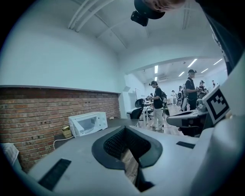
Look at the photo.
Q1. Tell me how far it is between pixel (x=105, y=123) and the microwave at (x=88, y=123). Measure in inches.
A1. 11.1

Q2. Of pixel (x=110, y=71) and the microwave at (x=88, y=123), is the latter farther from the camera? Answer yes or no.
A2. No.

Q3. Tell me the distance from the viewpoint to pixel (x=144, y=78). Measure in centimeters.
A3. 494.5

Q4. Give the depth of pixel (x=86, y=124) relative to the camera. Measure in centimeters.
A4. 75.4

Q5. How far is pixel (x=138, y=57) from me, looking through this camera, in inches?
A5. 65.8

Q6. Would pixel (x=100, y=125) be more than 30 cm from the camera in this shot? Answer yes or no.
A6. Yes.

